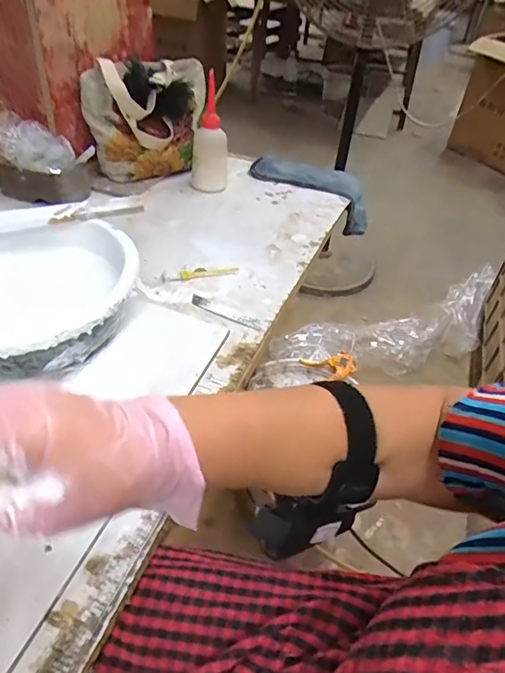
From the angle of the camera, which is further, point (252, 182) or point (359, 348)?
point (359, 348)

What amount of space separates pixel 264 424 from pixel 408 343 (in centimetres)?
134.3

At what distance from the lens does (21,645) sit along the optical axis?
0.316 meters

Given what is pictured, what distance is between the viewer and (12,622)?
32.0 cm

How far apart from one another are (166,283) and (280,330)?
106.1cm

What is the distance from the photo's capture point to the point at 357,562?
70.9 cm

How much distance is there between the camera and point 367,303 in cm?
171.6

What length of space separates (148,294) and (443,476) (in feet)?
1.327

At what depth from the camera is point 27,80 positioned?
0.706 m

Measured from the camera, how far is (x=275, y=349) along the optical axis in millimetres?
1382

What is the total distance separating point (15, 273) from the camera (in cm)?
49.9

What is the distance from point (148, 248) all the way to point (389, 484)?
0.480 meters

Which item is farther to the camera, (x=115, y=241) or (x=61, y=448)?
(x=115, y=241)

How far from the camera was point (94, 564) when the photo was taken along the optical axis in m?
0.356

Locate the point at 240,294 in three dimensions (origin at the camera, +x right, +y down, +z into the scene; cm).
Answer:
(-1.6, -5.3, 60.3)

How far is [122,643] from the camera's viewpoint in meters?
0.380

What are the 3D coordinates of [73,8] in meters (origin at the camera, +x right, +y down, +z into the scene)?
(-0.257, -0.469, 0.680)

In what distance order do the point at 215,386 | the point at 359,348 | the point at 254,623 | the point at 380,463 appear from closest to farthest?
the point at 380,463 → the point at 254,623 → the point at 215,386 → the point at 359,348

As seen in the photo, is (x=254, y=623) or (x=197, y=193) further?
(x=197, y=193)

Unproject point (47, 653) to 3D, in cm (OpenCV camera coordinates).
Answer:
(-13.5, 20.9, 31.4)

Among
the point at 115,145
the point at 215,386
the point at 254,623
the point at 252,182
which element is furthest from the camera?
the point at 252,182

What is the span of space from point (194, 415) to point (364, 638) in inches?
6.05

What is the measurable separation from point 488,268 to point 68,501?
5.805 feet
